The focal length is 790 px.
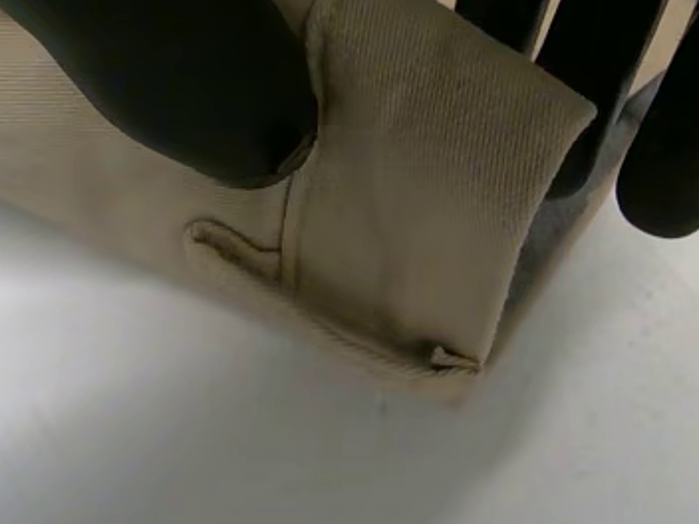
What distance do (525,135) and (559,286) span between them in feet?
0.336

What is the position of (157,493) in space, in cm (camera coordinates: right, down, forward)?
(-3.4, 4.1, 14.6)

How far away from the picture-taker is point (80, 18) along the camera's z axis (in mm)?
72

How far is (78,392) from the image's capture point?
0.498 feet

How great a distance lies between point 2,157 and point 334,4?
7.7 cm

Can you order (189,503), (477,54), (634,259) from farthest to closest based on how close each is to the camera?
1. (634,259)
2. (189,503)
3. (477,54)

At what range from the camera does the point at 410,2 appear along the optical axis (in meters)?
0.104

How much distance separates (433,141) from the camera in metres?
0.110

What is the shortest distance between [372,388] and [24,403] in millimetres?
66

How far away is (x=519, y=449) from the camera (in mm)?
171

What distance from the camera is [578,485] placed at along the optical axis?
17.0cm

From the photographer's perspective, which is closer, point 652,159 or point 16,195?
point 652,159

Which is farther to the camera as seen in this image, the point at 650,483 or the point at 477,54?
the point at 650,483

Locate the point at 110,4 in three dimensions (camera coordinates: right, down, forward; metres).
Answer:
(-0.021, -0.023, 0.071)

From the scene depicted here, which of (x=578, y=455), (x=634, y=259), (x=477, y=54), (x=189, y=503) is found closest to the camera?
(x=477, y=54)

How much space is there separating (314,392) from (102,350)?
4.2 centimetres

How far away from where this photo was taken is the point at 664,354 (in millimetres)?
198

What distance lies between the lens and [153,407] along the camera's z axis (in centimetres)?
15.4

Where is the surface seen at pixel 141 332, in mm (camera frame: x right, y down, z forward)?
(-41, 14, 161)

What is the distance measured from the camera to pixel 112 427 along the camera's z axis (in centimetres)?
15.0

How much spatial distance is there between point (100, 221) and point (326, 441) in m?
0.062

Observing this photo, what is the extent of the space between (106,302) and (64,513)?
0.041 metres
